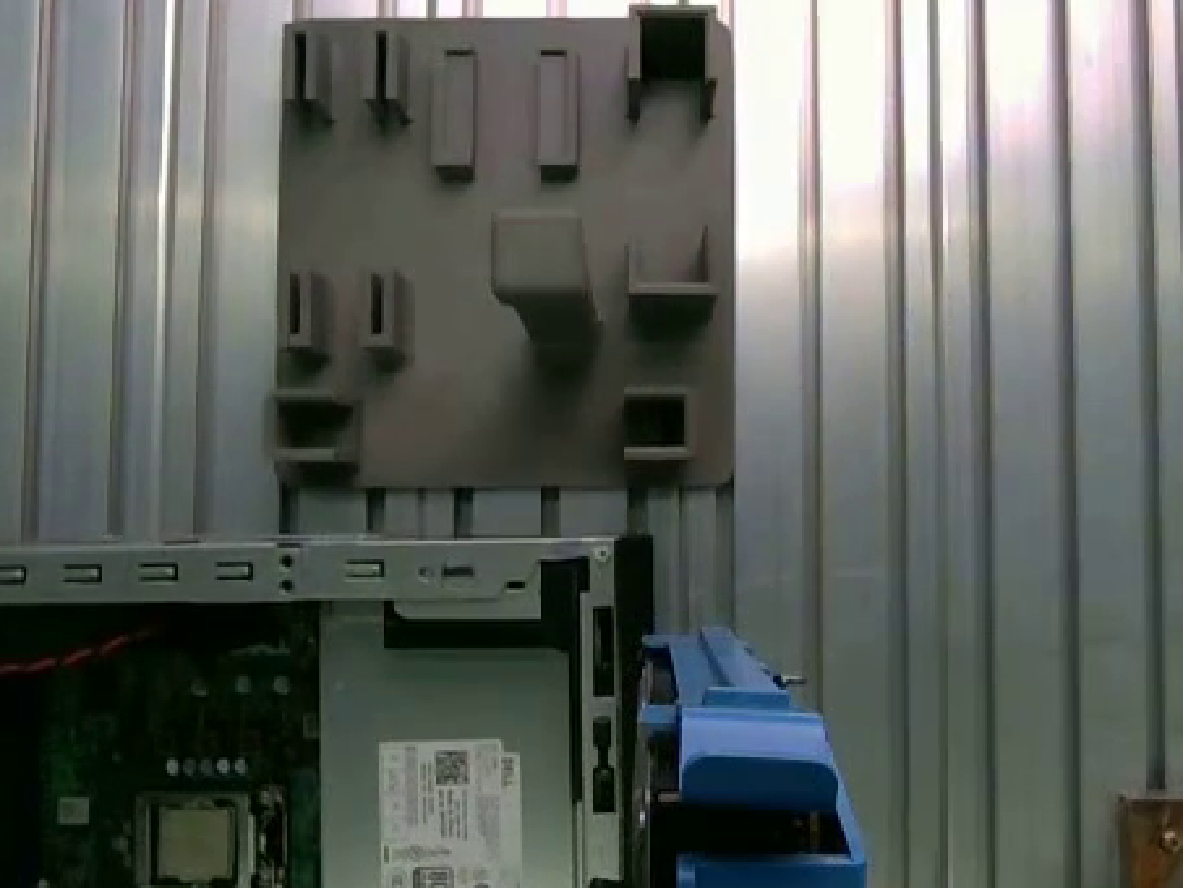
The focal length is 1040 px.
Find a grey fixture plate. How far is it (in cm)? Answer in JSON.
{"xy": [523, 267], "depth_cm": 33.0}
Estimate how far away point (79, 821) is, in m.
0.443
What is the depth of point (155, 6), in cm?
48.0
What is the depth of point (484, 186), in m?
0.470
